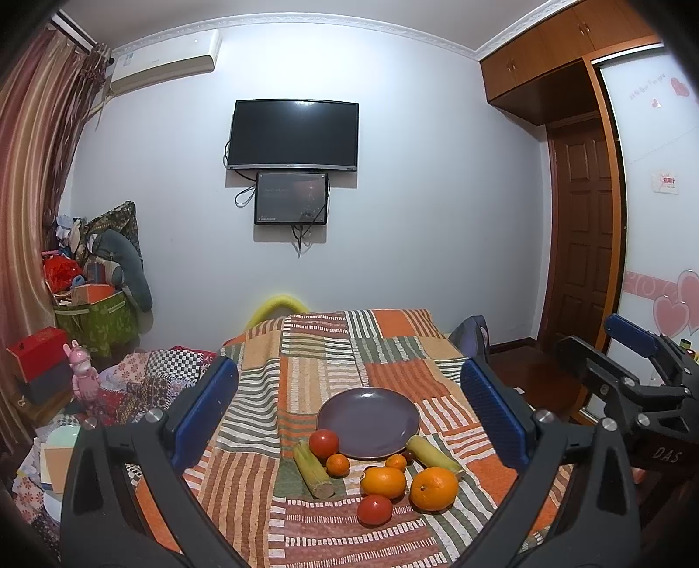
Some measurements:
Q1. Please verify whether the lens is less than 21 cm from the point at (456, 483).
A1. no

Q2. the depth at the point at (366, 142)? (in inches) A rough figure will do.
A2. It's 57 in away.

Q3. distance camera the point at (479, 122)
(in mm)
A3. Its depth is about 1580 mm.

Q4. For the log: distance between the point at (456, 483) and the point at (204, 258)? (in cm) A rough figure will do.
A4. Looks like 156 cm.

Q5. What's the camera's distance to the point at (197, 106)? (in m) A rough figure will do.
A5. 1.19 m or so.

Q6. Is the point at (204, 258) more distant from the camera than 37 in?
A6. yes

